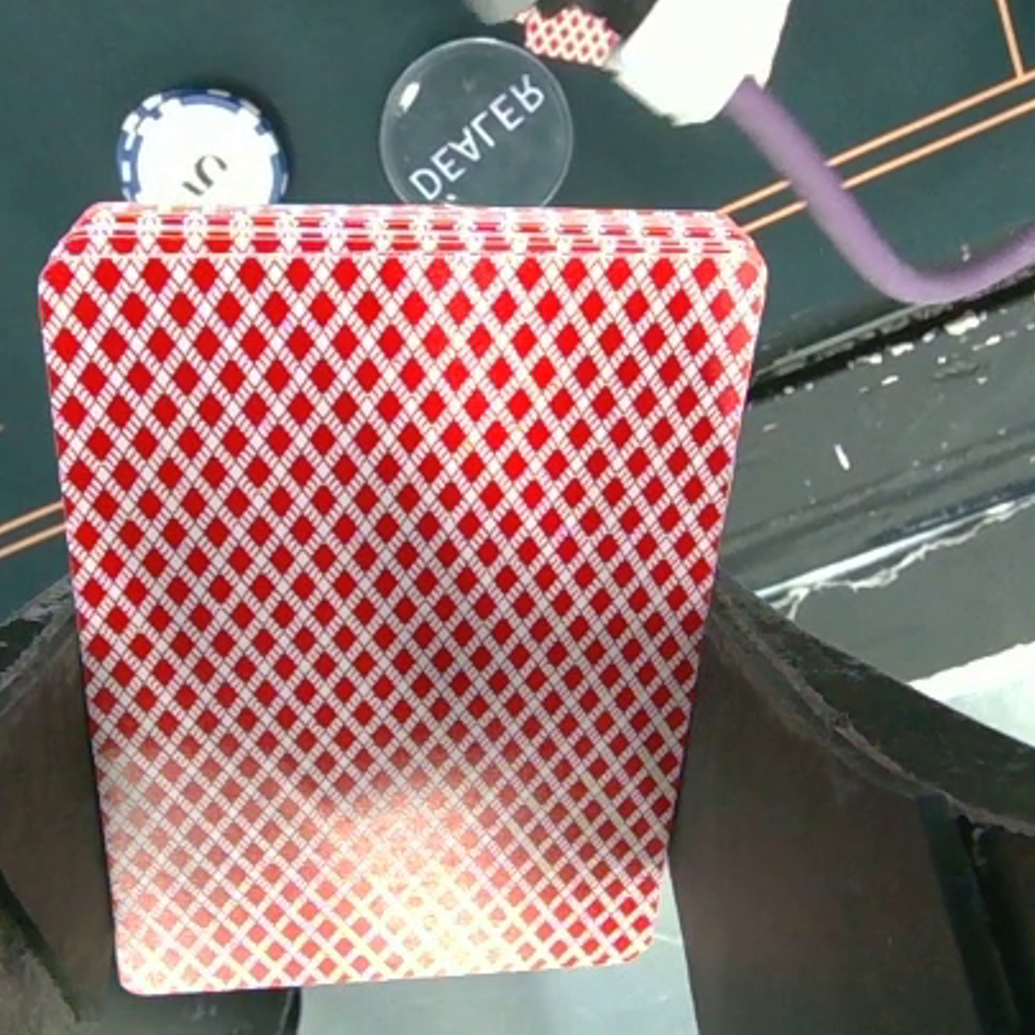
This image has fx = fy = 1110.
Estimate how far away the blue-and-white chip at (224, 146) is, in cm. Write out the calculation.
Physical size ~ 4.2 cm
Opposite edges: (118, 146), (282, 146)
Size in the image = 282 - 118 = 164 px
Depth = focal length * physical size / size in the image = 1110 * 4.2 / 164 = 28.4 cm
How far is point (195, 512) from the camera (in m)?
0.101
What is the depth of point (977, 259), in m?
0.288
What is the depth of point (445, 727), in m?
0.112
